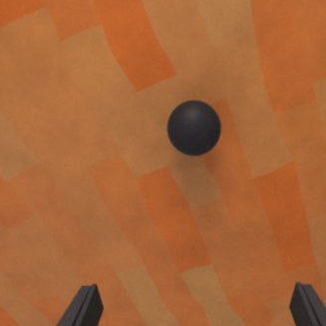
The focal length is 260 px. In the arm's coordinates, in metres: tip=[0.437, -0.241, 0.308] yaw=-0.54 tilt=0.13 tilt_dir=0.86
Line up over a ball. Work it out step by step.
Ball: pixel (194, 128)
Where the gripper would land: (192, 164)
Error right in the picture ≈ 0.002 m
Error up in the picture ≈ 0.051 m
Picture right, in the arm's axes = (cos(yaw), sin(yaw)) = (cos(-0.54), sin(-0.54)) = (0.858, -0.514)
Picture up, in the arm's axes = (-sin(yaw), cos(yaw)) = (0.514, 0.858)
Move = error right × picture right + error up × picture up = 0.002 × (0.858, -0.514) + 0.051 × (0.514, 0.858) = (0.028, 0.043) m
Target = tip + move = (0.437, -0.241) + (0.028, 0.043) = (0.465, -0.198) m
Distance to move = √(0.028² + 0.043²) = 0.051 m
Lined up before moving (within 0.02 m)? 0.051 ≥ 0.02, so no
